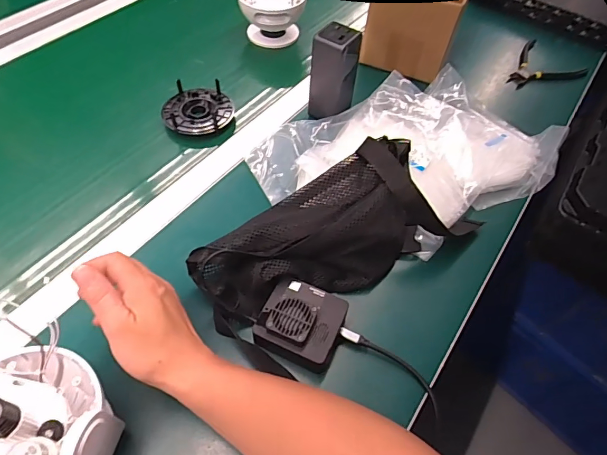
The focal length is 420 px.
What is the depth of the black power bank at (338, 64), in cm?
58.3
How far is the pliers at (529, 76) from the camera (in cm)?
70.4
